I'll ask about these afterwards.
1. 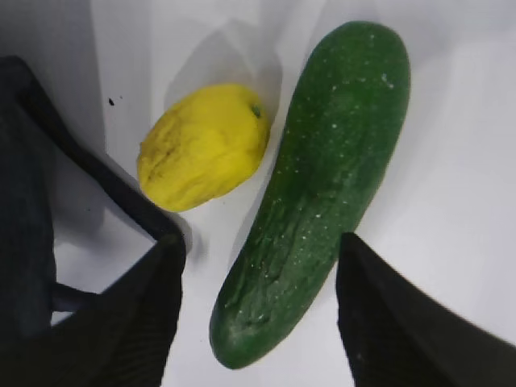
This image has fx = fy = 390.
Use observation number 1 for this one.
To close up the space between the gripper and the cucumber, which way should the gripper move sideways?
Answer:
Right.
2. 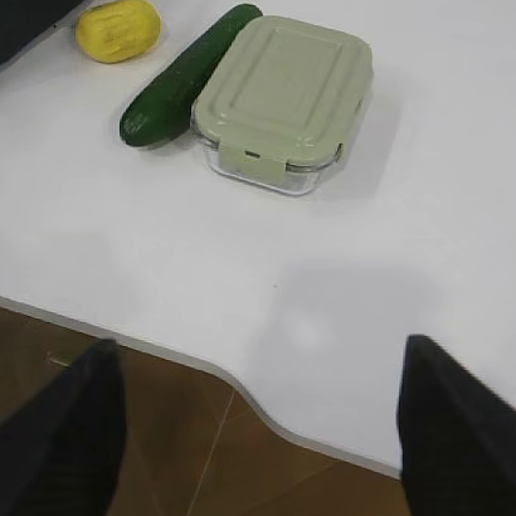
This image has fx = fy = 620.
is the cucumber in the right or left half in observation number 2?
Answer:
Left.
